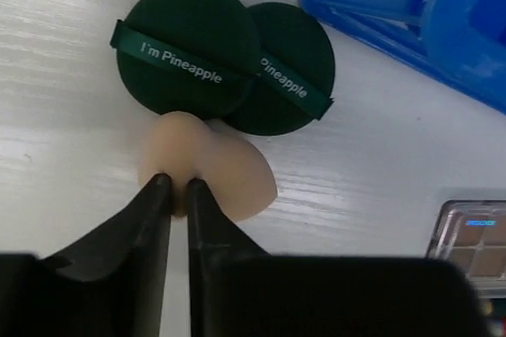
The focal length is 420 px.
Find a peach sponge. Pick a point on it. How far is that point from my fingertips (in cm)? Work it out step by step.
Where the fingertips would meet: pixel (176, 186), depth ≈ 14.9 cm
Peach sponge: pixel (215, 165), depth ≈ 15.5 cm
Ahead = object depth − fingertip depth = 15.5 − 14.9 = 0.6 cm
Right of the fingertips ≈ 1.4 cm
Down from the fingertips ≈ -0.7 cm
Straight-line distance = √(ahead² + right² + down²) = √(0.6² + 1.4² + (-0.7)²) = 1.7 cm
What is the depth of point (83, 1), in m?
0.149
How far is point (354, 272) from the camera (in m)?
0.034
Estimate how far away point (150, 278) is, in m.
0.091
